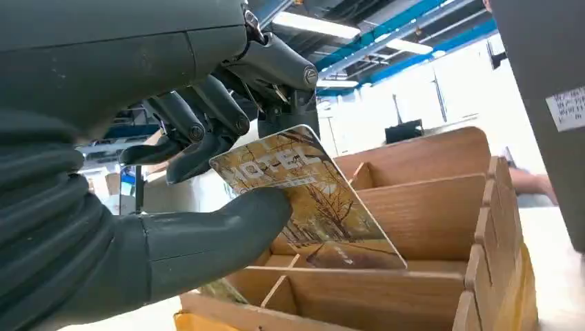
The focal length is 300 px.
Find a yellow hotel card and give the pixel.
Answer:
[324, 207]

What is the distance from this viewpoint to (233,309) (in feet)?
0.59

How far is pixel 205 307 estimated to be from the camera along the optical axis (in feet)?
0.66
